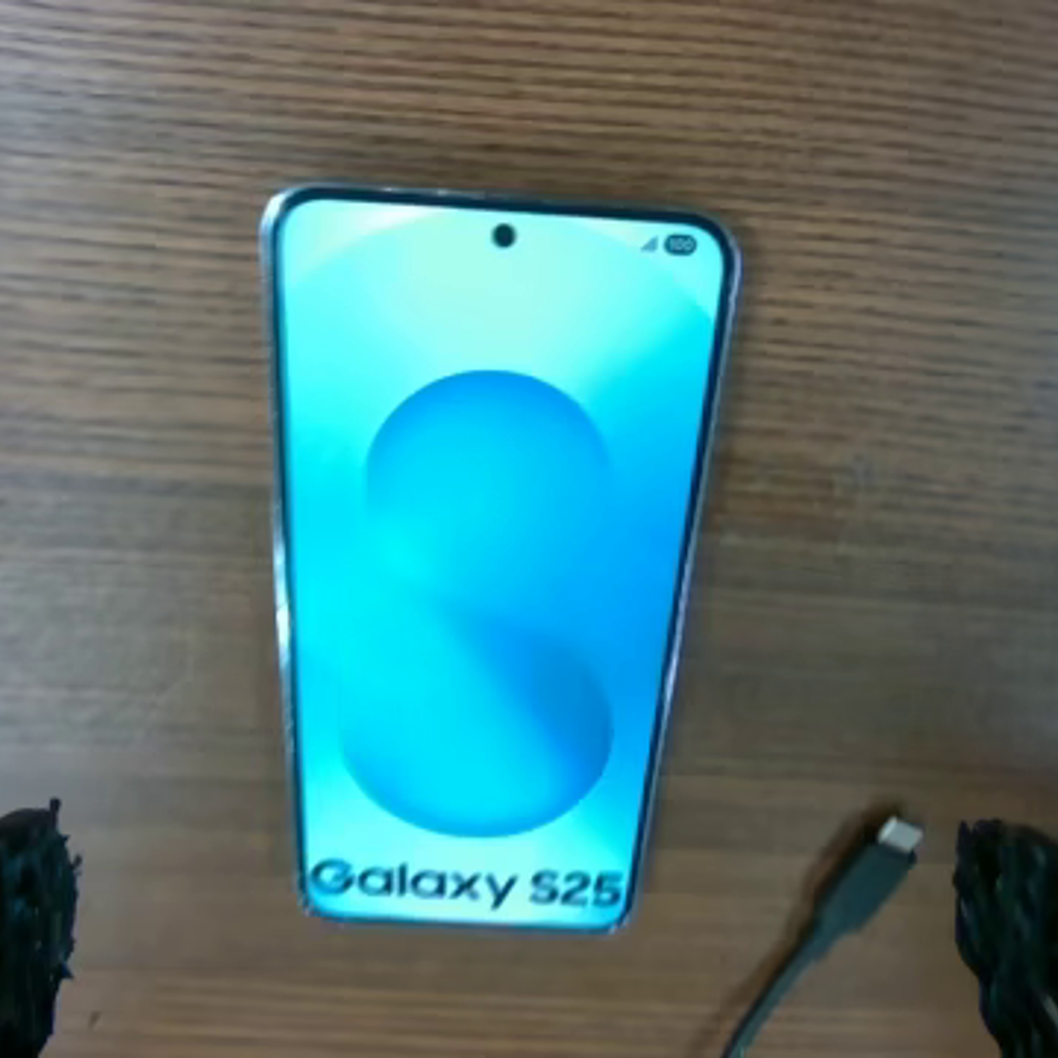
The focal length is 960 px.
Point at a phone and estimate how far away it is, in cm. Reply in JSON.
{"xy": [504, 324], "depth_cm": 14.5}
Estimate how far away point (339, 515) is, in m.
0.159
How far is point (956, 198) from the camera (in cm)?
14.9
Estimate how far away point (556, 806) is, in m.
0.186
